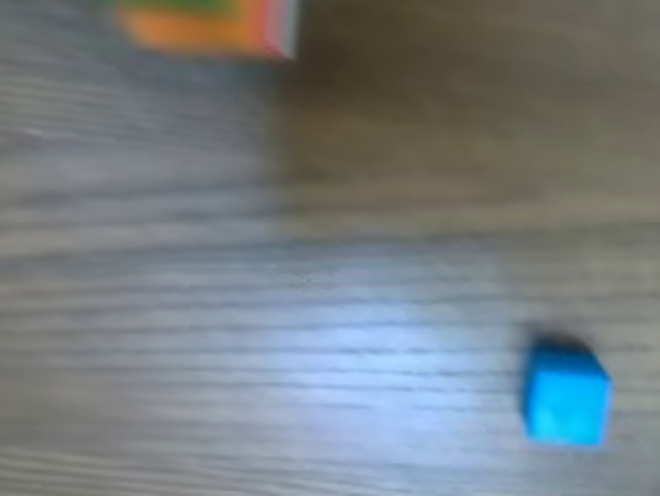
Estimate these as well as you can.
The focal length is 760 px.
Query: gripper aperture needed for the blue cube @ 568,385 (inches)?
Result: around 1.2in
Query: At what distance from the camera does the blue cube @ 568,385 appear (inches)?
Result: around 10.3in
